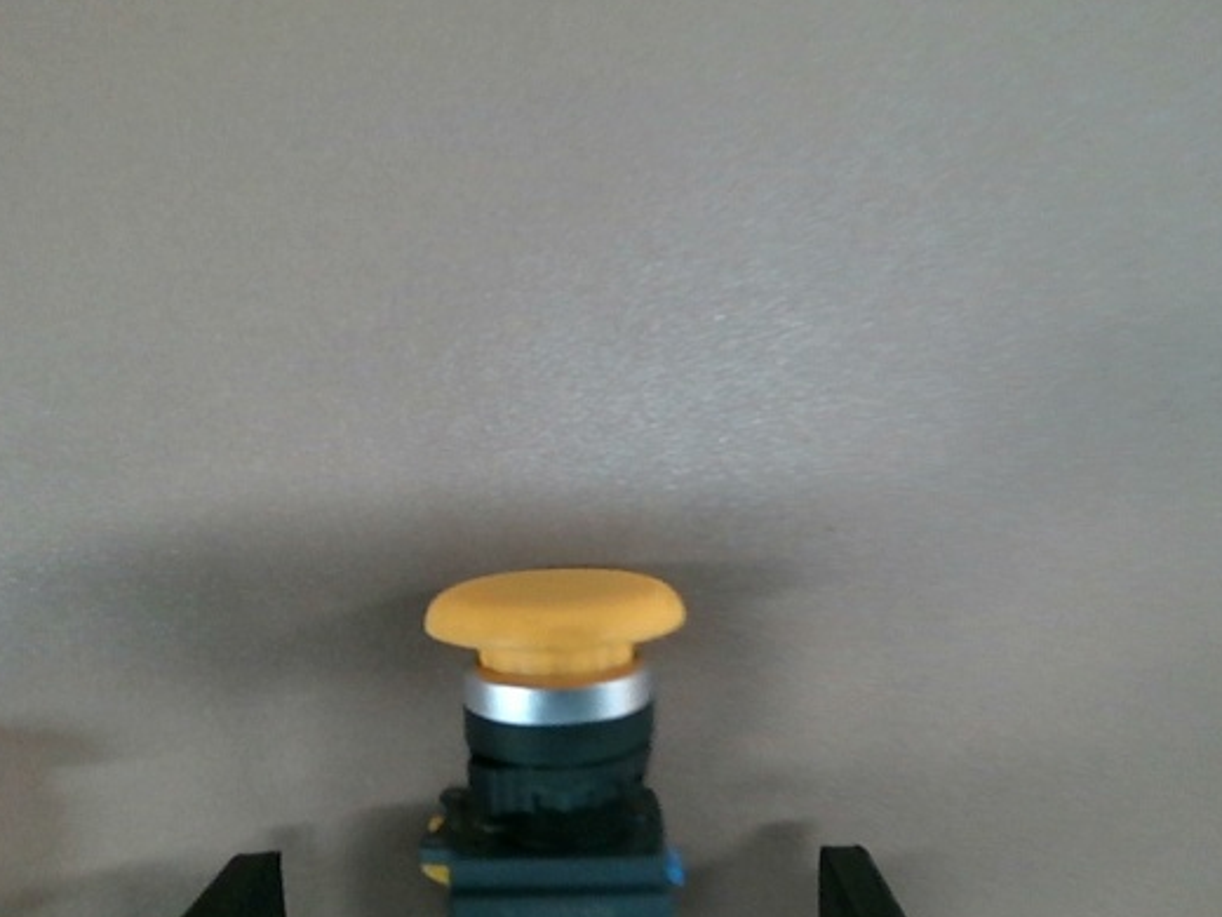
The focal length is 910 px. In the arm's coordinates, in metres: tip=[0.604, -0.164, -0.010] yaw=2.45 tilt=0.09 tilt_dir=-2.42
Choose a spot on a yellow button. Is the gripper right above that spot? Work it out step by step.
Yellow button: at (555, 741)
Spot straight below the gripper: (552, 866)
Error right in the image ~ 0.002 m
Error up in the image ~ 0.029 m
Image right, in the arm's axes = (cos(yaw), sin(yaw)) = (cos(2.45), sin(2.45)) = (-0.770, 0.638)
Image up, in the arm's axes = (-sin(yaw), cos(yaw)) = (-0.638, -0.770)
Move = error right * image right + error up * image up = 0.002 * (-0.770, 0.638) + 0.029 * (-0.638, -0.770) = (-0.020, -0.021) m
Goal = tip + move = (0.604, -0.164) + (-0.020, -0.021) = (0.584, -0.185) m
Distance to move = sqrt((-0.020)**2 + (-0.021)**2) = 0.029 m
Lined up (within 0.02 m)? 0.029 >= 0.02, so no
